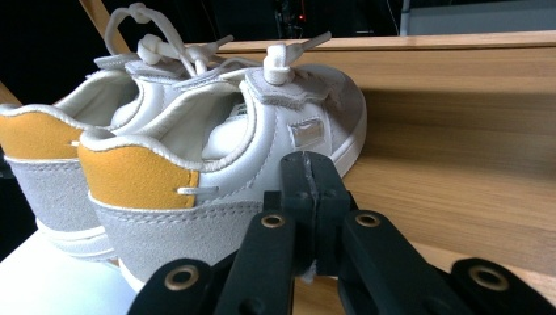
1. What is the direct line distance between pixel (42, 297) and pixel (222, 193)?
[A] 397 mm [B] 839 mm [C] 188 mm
A
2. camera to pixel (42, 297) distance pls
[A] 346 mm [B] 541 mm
A
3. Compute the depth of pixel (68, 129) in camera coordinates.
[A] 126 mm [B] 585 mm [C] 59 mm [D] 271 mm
A
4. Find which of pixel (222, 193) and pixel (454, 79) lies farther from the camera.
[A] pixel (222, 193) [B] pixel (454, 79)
B
